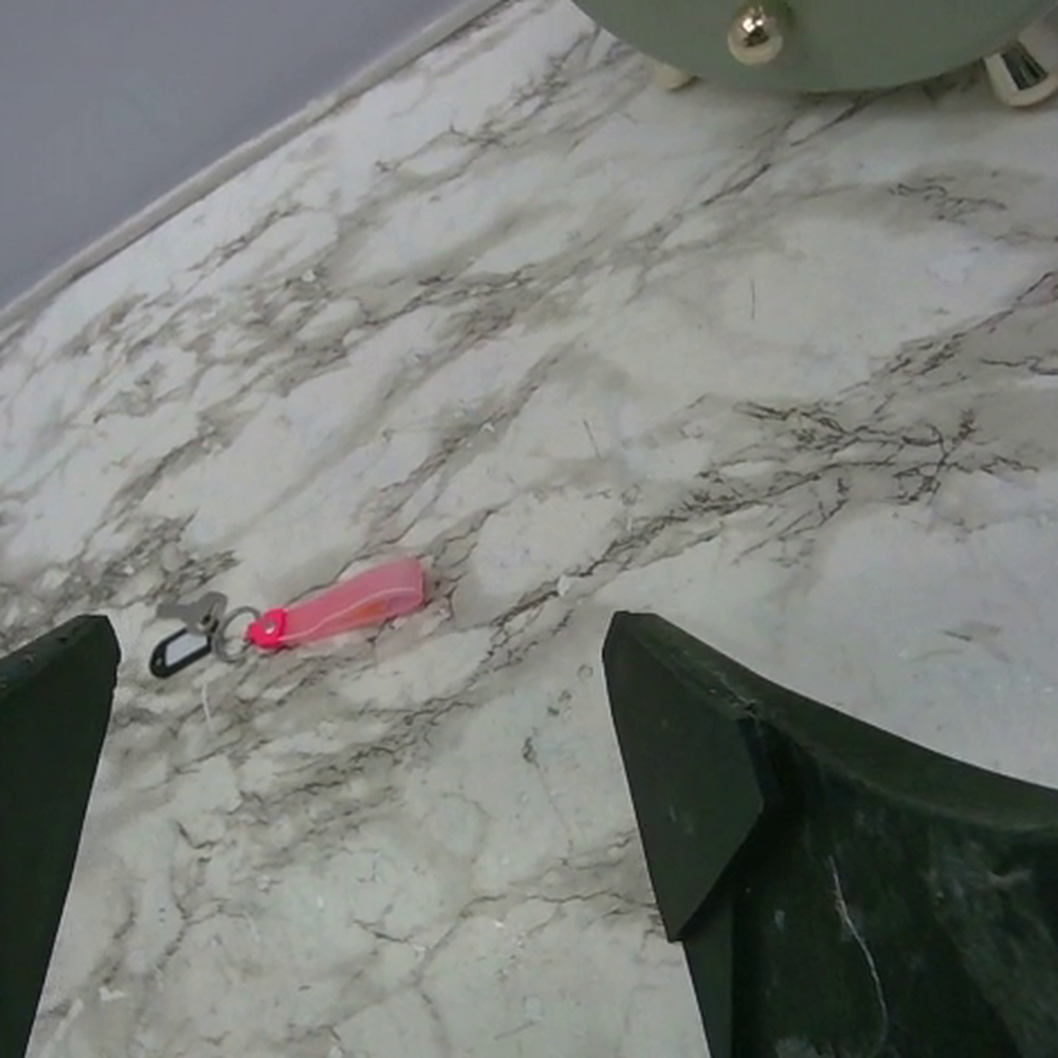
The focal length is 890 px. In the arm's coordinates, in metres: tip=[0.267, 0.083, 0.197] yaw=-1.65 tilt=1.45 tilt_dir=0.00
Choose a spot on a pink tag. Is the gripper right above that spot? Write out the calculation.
Pink tag: pixel (387, 591)
Where the gripper would land: (711, 825)
Error right in the image: about -0.110 m
Error up in the image: about 0.107 m
Image right, in the arm's axes = (cos(yaw), sin(yaw)) = (cos(-1.65), sin(-1.65)) = (-0.079, -0.997)
Image up, in the arm's axes = (-sin(yaw), cos(yaw)) = (0.997, -0.079)
Move = error right * image right + error up * image up = -0.110 * (-0.079, -0.997) + 0.107 * (0.997, -0.079) = (0.115, 0.101) m
New position = tip + move = (0.267, 0.083) + (0.115, 0.101) = (0.382, 0.184) m
Distance to move = sqrt(0.115^2 + 0.101^2) = 0.153 m
Lined up (within 0.02 m)? 0.153 >= 0.02, so no
